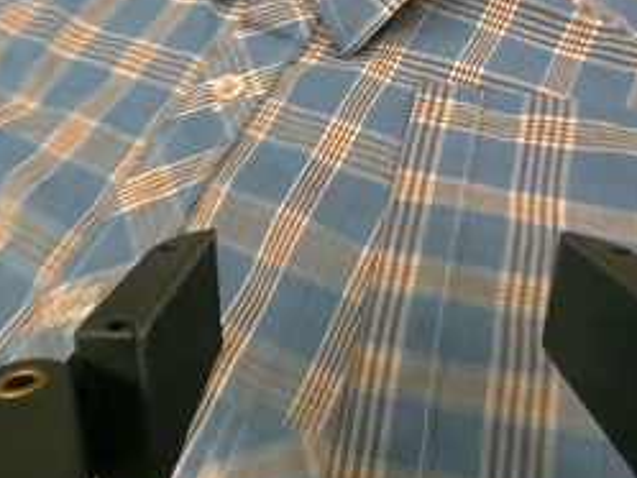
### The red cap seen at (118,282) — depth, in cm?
The camera can't see the red cap from here.

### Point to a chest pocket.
(553,192)

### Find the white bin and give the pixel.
The camera can't see the white bin from here.

